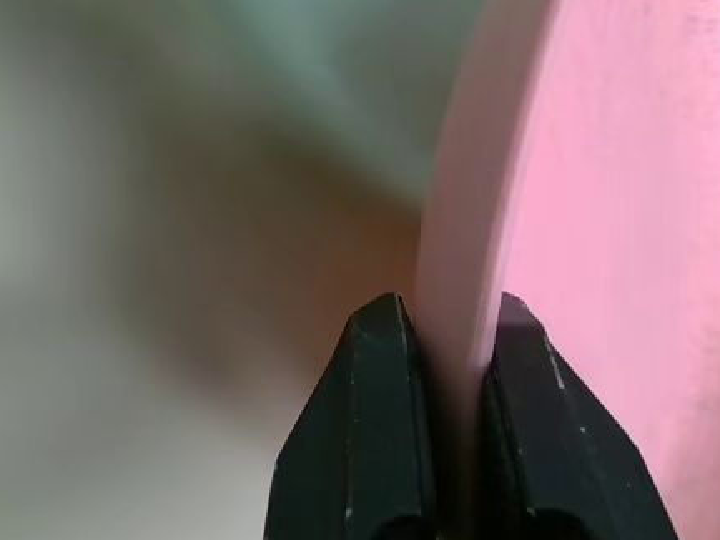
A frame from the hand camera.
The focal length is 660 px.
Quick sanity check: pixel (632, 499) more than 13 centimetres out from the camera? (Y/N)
N
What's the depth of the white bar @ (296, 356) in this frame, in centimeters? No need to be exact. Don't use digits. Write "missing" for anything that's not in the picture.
missing
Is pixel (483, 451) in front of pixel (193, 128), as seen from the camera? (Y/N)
Y
